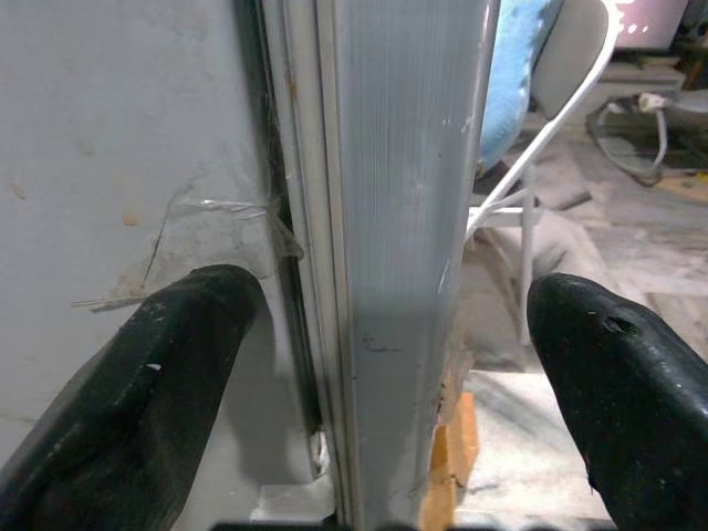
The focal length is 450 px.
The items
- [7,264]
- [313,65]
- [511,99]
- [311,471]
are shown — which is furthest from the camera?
[511,99]

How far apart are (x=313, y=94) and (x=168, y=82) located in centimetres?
2.7

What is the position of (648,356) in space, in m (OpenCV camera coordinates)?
(0.043, 0.013, 0.066)

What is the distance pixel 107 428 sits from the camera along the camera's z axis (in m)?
0.056

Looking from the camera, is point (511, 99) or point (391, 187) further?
point (511, 99)

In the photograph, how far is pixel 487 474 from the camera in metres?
0.857

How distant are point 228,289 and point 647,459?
0.077 meters

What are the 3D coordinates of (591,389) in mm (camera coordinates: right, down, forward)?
(40, 21, 76)

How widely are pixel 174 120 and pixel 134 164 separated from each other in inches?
0.54

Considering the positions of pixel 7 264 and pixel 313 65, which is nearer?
pixel 313 65

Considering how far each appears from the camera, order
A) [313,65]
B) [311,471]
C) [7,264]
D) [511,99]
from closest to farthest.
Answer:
[313,65] < [7,264] < [311,471] < [511,99]

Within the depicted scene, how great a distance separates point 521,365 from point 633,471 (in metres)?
1.060

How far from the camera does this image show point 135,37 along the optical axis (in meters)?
0.074

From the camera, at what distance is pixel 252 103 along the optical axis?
8.2 cm

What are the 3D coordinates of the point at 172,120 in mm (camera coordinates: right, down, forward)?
(-35, -28, 86)

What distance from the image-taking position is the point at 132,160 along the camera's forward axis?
90mm

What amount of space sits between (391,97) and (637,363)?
5.7 centimetres

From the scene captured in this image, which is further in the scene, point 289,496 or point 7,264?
point 289,496

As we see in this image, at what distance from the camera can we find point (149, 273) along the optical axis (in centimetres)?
10.8

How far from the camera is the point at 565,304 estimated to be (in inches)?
3.67

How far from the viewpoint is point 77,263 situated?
107 mm

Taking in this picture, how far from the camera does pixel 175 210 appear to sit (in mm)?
98
